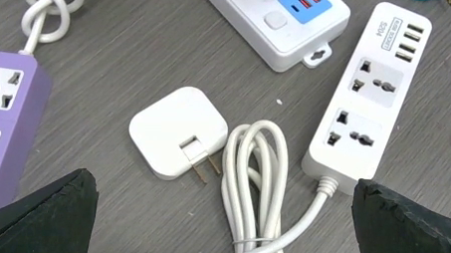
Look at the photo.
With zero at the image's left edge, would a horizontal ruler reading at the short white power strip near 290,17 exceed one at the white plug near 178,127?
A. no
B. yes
B.

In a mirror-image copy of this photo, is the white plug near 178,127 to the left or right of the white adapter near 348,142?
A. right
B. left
A.

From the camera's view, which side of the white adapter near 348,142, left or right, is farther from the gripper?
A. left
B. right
B.

